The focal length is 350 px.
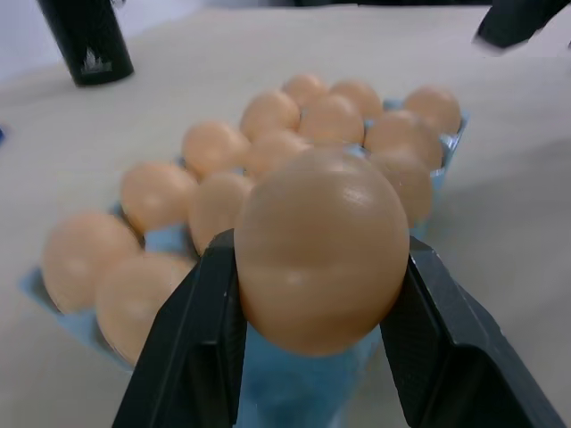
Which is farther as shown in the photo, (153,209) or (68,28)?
(68,28)

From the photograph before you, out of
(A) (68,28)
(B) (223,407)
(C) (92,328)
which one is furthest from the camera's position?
(A) (68,28)

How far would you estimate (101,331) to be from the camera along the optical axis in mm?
119

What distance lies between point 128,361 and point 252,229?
0.074 meters

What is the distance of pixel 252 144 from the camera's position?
0.651 feet

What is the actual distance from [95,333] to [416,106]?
19.7 cm

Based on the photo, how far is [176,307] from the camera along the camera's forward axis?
6.5 cm

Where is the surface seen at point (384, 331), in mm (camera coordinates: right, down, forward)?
(23, 28, 83)

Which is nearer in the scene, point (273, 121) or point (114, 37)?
point (273, 121)

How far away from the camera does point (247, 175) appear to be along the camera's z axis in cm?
18.5

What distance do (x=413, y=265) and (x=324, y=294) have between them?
0.020 meters

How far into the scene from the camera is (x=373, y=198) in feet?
0.236

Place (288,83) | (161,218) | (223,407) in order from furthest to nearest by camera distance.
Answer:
1. (288,83)
2. (161,218)
3. (223,407)

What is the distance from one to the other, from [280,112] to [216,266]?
0.159 m

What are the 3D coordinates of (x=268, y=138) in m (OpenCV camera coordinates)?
(-0.009, -0.042, 0.192)

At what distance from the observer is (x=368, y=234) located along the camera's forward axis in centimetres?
6.9

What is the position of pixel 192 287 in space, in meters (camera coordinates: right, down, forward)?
(-0.018, 0.014, 0.068)

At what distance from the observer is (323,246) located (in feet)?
0.223

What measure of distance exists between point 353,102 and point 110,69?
0.385 metres

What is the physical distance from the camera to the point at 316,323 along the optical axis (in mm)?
69

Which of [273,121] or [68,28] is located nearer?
[273,121]

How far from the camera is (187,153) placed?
197mm
